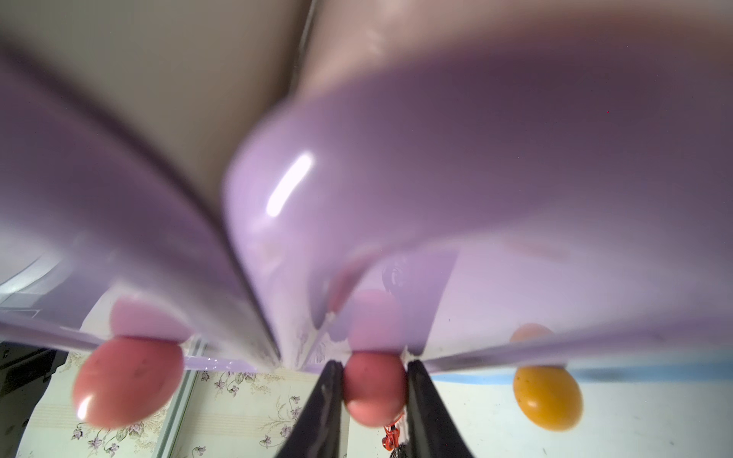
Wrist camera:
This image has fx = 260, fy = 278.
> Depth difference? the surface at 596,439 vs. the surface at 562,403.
23 millimeters
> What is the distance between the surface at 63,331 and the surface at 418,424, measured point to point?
109 millimeters
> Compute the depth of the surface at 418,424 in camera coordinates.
68 millimeters
